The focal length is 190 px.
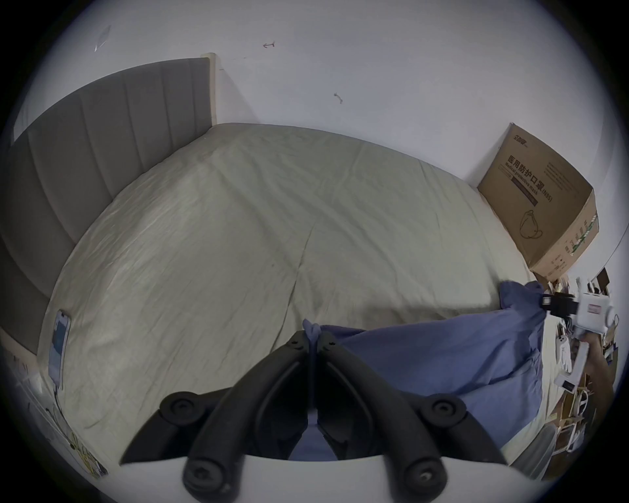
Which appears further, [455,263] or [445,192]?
[445,192]

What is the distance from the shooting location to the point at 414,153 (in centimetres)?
76.5

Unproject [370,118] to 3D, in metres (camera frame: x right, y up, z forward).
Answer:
(0.250, 0.604, 0.676)

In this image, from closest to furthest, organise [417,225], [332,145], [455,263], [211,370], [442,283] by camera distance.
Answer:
[211,370] → [442,283] → [455,263] → [417,225] → [332,145]

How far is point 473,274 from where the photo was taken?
32.0 centimetres

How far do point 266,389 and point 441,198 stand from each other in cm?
67.8

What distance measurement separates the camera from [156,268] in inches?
8.55

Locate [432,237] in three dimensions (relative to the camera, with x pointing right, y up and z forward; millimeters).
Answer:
(262, 32, 363)

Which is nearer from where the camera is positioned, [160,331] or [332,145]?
[160,331]

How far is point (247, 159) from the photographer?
44.7cm

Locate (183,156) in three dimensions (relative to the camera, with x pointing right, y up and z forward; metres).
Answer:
(-0.425, 0.312, 0.451)

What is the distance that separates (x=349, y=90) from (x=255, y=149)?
50.8 cm

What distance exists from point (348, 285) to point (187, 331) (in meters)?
0.222

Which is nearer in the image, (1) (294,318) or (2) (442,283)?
(1) (294,318)

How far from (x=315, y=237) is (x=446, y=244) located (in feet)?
1.016

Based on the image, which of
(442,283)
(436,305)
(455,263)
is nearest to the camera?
(436,305)

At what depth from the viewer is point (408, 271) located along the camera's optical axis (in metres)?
0.291

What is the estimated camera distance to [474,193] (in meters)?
0.694

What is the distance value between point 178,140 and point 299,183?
0.557m

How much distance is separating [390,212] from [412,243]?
0.094m

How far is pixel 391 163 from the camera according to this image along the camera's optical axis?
0.606 metres

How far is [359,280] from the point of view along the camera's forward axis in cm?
26.5

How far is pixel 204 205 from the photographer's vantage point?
1.026 ft
